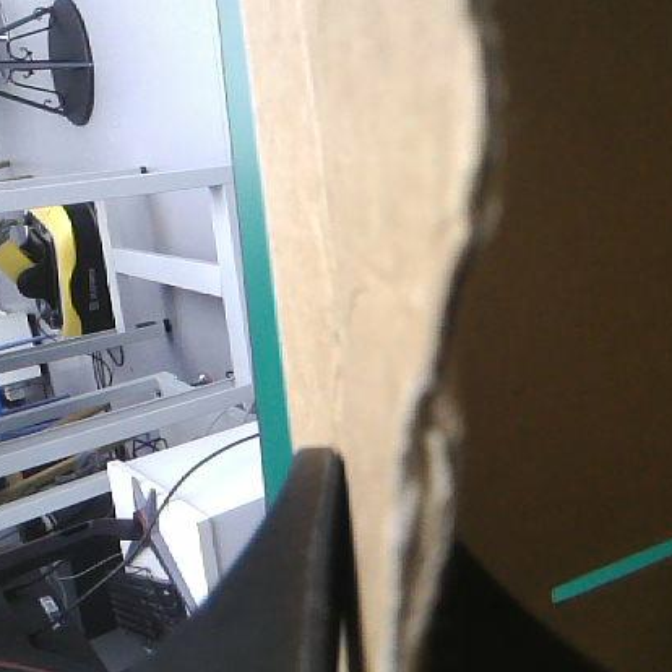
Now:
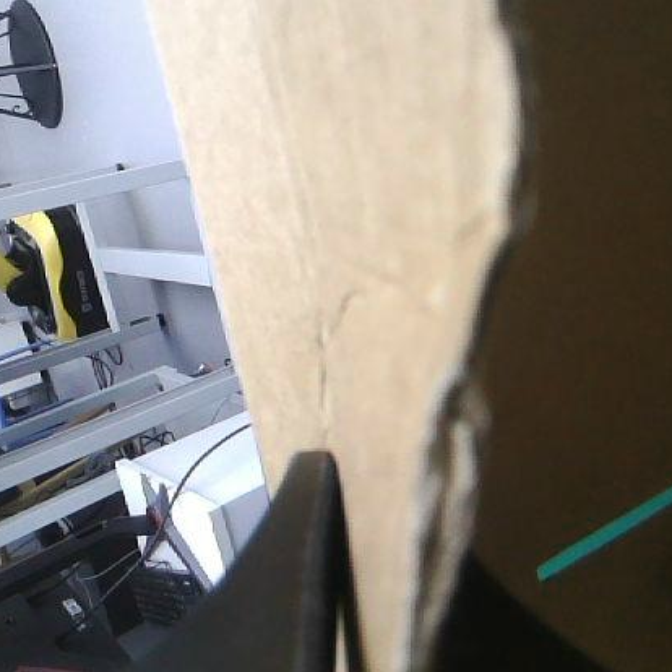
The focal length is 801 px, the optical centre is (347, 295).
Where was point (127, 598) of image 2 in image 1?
[103, 601]
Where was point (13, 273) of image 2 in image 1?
[25, 264]
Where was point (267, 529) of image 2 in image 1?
on the gripper
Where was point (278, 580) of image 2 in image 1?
on the gripper
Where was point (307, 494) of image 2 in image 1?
on the gripper
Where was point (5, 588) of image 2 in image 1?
out of view
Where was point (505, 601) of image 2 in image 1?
on the gripper
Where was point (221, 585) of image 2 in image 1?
on the gripper
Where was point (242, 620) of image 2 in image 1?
on the gripper
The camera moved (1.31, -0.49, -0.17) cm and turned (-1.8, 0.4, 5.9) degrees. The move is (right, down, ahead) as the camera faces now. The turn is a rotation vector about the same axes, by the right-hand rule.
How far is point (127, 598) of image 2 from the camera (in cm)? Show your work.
Match in image 1: (103, 601)
Lens distortion: small
Corrected for the turn = (103, 601) rotated by (1.8, -0.4, -5.9) degrees = (131, 596)
Disparity in x = 131 − 127 = 4 px, too small to triangulate
Depth ≈ 168.4 cm
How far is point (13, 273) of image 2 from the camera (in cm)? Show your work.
Match in image 1: (25, 264)
Lens distortion: small
Corrected for the turn = (25, 264) rotated by (1.8, -0.4, -5.9) degrees = (15, 272)
Disparity in x = 15 − 13 = 2 px, too small to triangulate
Depth ≈ 399.1 cm
